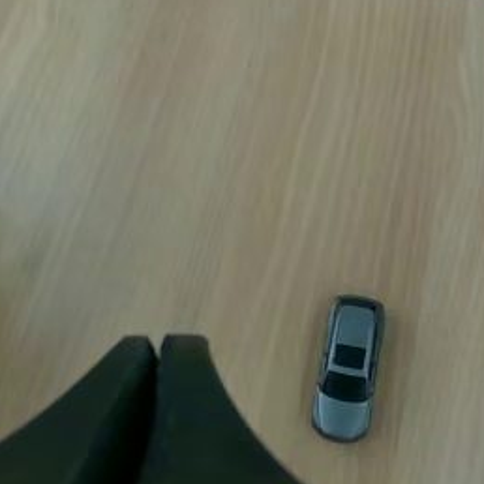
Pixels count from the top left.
(1) How long is the car at (357,317) please?
A. 6.5 centimetres
B. 3.7 centimetres
Solution: A
